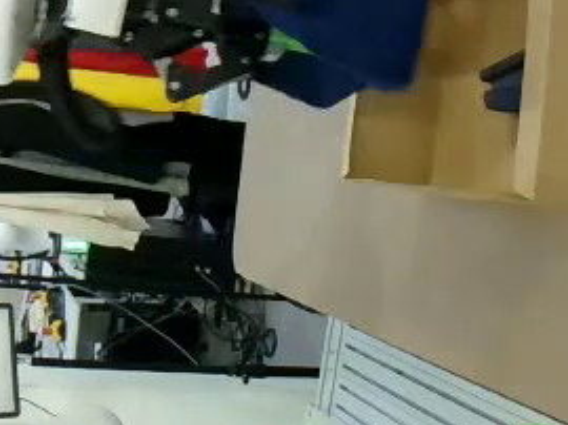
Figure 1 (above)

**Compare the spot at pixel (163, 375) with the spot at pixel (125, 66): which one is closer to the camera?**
spot at pixel (163, 375)

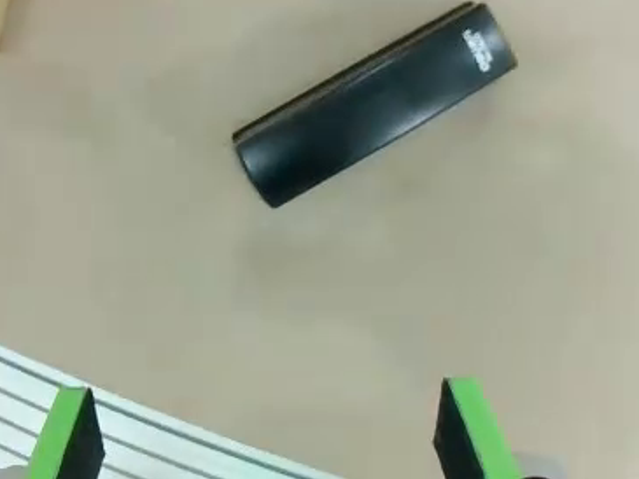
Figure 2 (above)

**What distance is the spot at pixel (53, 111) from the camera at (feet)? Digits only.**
0.9

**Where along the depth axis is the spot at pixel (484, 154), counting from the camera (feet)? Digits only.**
0.9

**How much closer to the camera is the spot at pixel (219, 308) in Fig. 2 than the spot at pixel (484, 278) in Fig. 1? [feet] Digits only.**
1.0

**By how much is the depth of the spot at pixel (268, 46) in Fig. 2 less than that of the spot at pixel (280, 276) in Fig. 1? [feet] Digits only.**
2.3

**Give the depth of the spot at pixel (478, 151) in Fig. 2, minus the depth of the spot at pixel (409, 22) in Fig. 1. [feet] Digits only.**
-0.6

